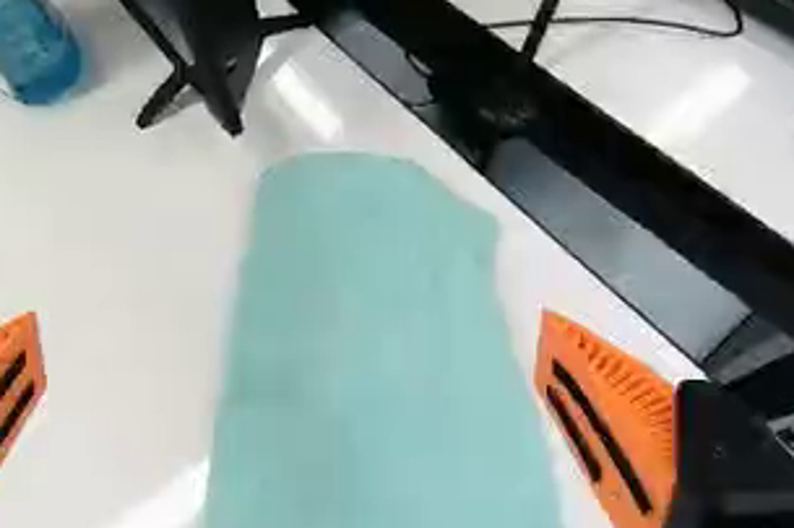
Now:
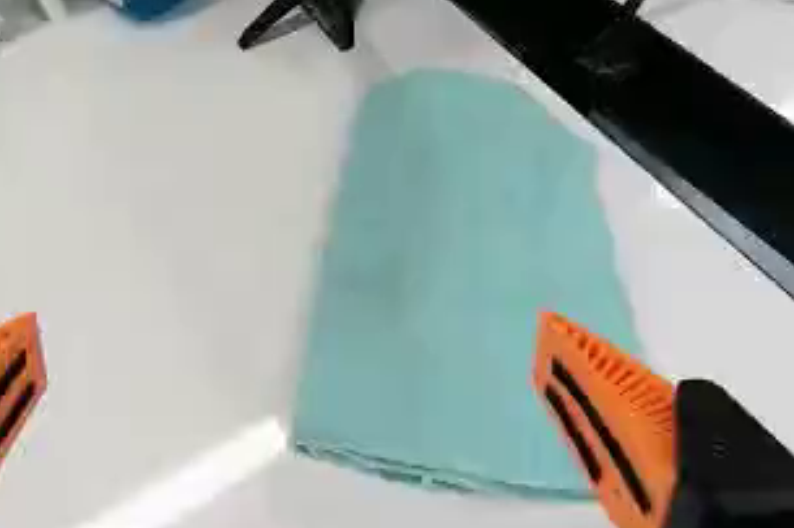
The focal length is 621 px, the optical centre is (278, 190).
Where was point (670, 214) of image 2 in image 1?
[572, 281]
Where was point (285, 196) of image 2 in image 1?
[186, 293]
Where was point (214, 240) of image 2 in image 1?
[116, 348]
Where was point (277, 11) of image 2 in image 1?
[173, 86]
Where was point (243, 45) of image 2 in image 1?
[141, 124]
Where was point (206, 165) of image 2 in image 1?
[107, 263]
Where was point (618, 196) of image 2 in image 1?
[520, 266]
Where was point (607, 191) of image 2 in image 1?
[509, 261]
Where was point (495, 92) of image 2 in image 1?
[388, 169]
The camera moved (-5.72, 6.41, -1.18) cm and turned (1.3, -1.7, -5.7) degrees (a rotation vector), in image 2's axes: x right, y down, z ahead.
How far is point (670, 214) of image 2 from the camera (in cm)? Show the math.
Same point in image 1: (572, 281)
Lens distortion: small
Without the rotation = (572, 281) rotated by (-1.3, 1.7, 5.7) degrees = (585, 327)
Parallax in y = 327 - 214 = 113 px
Pixels from centre = 327 - 190 = 137 px
Depth = (focal length * move down - pixels from centre * move ahead) / parallax = (621 * 6.41 - 137 * (-1.18)) / 113 = (3980.61 - (-161.66)) / 113 = 4142.27 / 113 = 36.7 cm
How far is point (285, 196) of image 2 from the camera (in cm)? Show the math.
Same point in image 1: (186, 293)
Lens distortion: small
Without the rotation = (186, 293) rotated by (-1.3, 1.7, 5.7) degrees = (194, 298)
Parallax in y = 298 - 196 = 102 px
Pixels from centre = 298 - 190 = 108 px
Depth = (focal length * move down - pixels from centre * move ahead) / parallax = (621 * 6.41 - 108 * (-1.18)) / 102 = (3980.61 - (-127.44)) / 102 = 4108.05 / 102 = 40.3 cm
